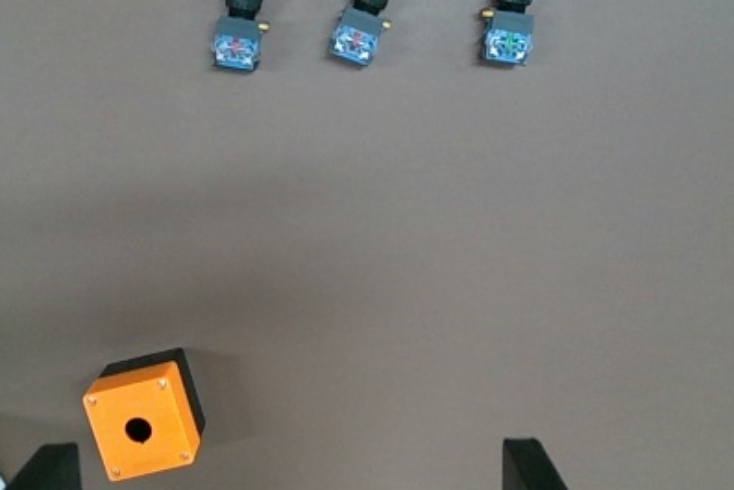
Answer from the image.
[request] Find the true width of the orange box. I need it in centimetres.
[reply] 8.5 cm
